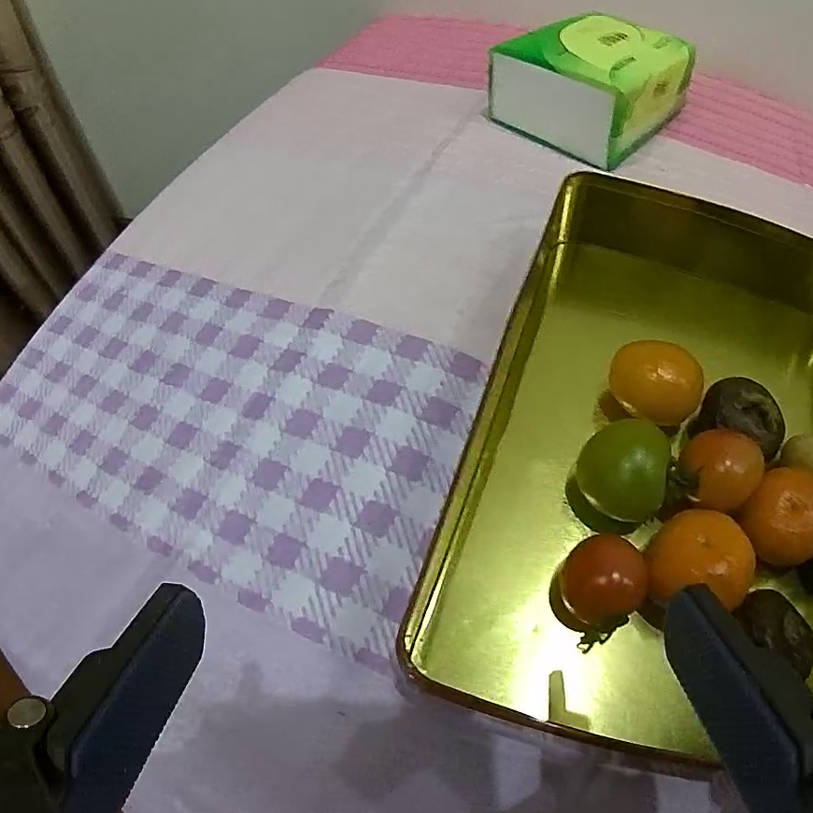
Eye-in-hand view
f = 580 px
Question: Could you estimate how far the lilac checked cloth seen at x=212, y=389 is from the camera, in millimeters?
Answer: 253 mm

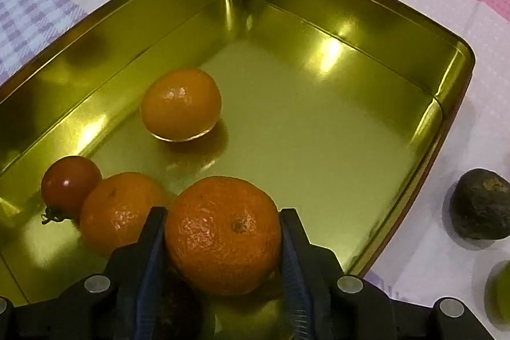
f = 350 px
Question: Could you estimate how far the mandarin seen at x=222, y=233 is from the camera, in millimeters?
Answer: 98 mm

